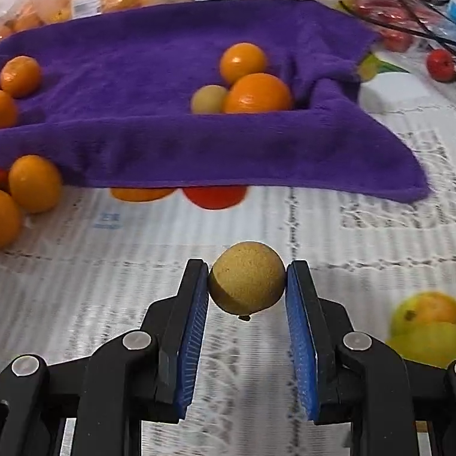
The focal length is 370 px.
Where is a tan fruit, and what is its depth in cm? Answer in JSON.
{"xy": [248, 285], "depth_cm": 11.0}
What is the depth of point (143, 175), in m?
0.201
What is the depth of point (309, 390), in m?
0.070
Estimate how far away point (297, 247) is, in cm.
17.0
